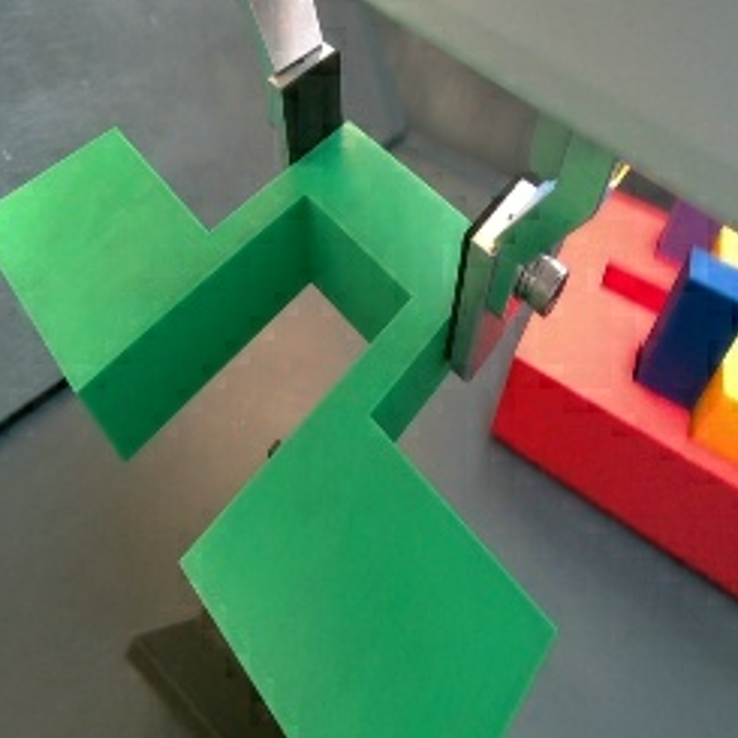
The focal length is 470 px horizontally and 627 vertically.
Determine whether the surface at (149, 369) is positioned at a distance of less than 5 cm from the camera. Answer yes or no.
No.

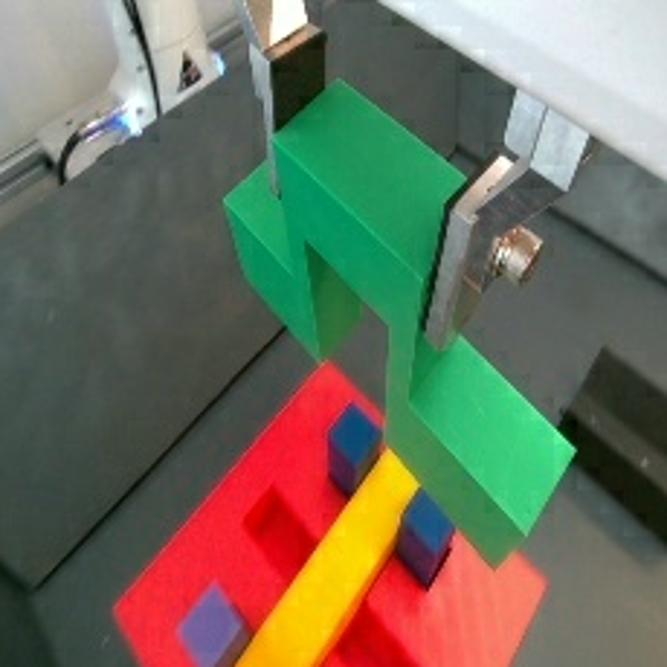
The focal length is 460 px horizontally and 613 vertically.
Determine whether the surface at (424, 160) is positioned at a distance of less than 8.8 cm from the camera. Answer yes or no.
No.

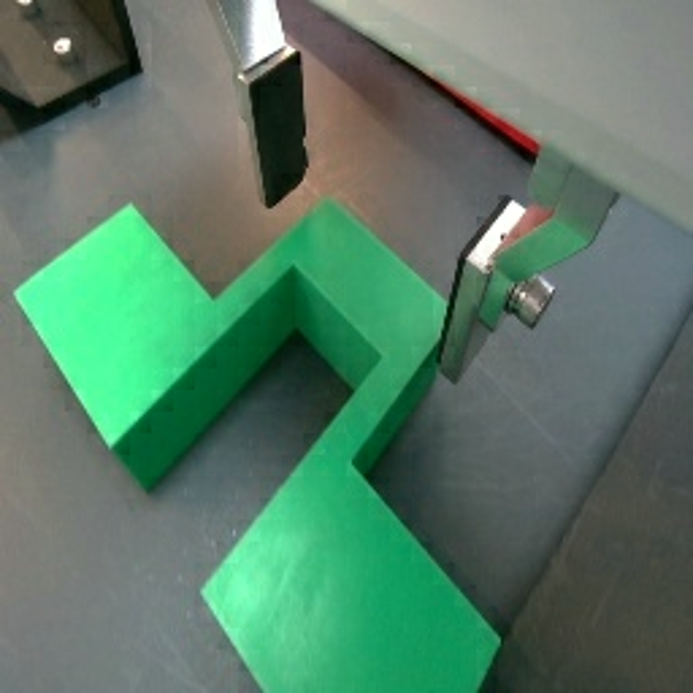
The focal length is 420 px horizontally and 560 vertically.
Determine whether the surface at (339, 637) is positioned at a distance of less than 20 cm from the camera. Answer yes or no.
Yes.

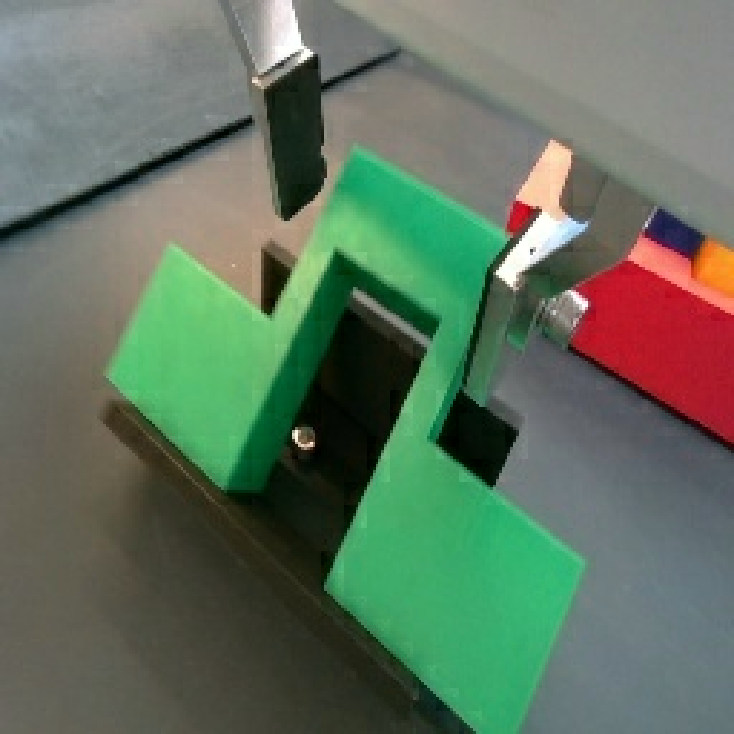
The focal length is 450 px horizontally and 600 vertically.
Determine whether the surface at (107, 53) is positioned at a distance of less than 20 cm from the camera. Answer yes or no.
No.

